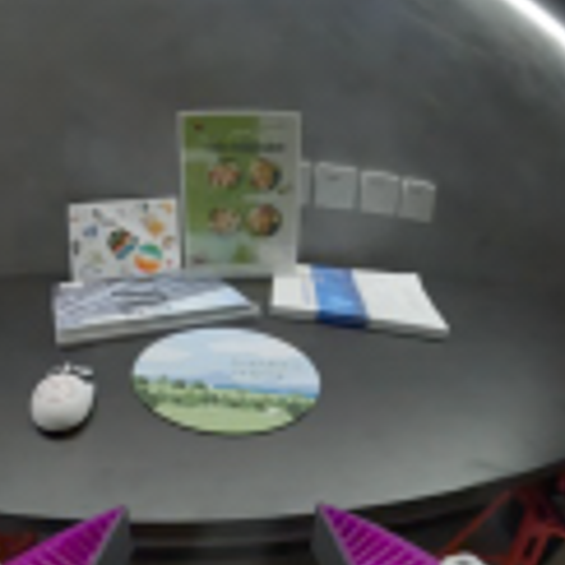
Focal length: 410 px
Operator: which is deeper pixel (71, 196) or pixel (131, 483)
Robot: pixel (71, 196)
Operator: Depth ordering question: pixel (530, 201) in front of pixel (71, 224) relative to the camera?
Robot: nope
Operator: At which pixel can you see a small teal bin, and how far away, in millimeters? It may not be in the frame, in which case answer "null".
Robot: null
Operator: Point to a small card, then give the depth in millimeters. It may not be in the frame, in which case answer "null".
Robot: (122, 243), 727 millimetres
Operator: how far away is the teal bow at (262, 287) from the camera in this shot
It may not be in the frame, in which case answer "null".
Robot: null
